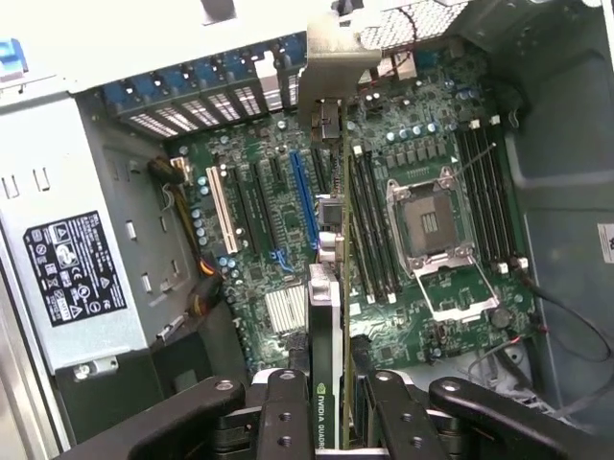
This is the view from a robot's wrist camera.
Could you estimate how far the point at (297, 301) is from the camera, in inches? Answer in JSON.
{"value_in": 15.0}
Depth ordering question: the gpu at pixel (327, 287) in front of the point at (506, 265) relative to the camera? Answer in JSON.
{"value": true}
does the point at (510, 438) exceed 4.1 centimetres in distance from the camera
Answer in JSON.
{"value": true}
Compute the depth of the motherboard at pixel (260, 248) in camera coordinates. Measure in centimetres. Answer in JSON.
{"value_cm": 38.0}
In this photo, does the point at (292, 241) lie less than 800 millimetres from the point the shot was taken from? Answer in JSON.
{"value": true}
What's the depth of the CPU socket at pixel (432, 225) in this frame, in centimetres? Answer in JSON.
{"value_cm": 38.0}
